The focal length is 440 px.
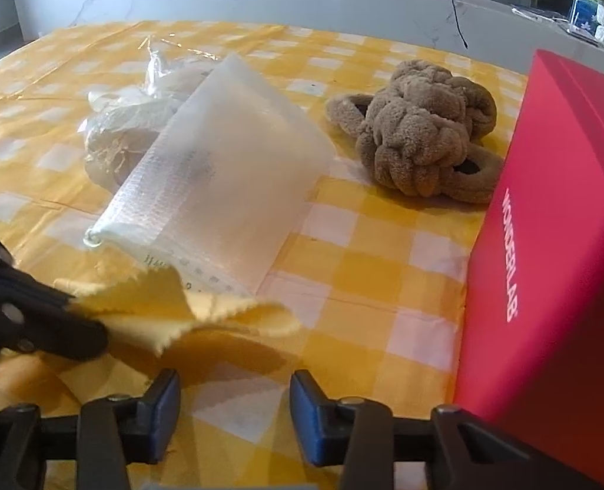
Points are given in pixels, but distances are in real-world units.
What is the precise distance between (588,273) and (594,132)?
0.126 ft

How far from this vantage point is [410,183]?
0.24m

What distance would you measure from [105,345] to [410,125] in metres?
0.18

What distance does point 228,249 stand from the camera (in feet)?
0.63

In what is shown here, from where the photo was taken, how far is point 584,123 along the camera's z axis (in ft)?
0.32

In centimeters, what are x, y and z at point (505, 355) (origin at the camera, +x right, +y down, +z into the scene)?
(6.3, 3.2, 12.1)

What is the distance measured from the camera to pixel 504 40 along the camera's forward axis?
132.2 cm

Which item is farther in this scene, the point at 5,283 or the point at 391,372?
the point at 391,372

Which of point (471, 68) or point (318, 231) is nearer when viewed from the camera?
point (318, 231)

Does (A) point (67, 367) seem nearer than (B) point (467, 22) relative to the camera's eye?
Yes

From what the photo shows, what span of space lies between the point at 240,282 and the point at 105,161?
9.7cm

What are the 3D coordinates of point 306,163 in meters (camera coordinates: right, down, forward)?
(0.003, -0.046, 0.245)

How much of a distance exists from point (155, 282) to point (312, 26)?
1.60 m

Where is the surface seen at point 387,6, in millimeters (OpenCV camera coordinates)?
(326, -840, 1378)

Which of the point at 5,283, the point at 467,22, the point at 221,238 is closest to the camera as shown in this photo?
the point at 5,283

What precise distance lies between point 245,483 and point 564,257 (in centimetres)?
12.0

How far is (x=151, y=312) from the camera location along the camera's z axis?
147mm

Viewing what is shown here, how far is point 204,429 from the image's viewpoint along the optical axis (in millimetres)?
146

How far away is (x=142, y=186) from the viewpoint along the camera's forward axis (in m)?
0.18

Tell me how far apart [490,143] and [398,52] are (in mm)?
192

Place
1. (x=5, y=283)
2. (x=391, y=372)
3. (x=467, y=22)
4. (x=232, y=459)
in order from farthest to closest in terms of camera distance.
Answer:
1. (x=467, y=22)
2. (x=391, y=372)
3. (x=232, y=459)
4. (x=5, y=283)

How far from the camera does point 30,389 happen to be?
0.15m

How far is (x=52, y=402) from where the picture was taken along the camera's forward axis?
0.475 feet
